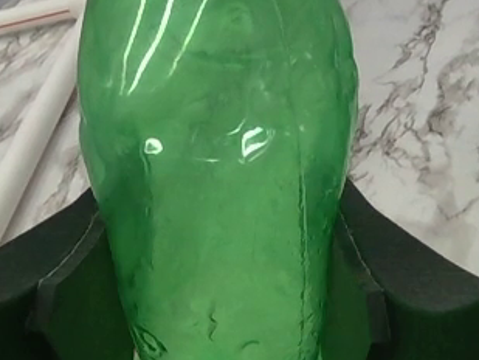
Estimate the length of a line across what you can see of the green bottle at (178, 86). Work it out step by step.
Real size ~ 4.7 cm
Opposite edges: (79, 86), (355, 86)
Apparent size = 355 - 79 = 276 px
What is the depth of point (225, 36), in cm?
9.4
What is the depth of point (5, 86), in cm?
58.9
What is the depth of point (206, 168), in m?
0.093
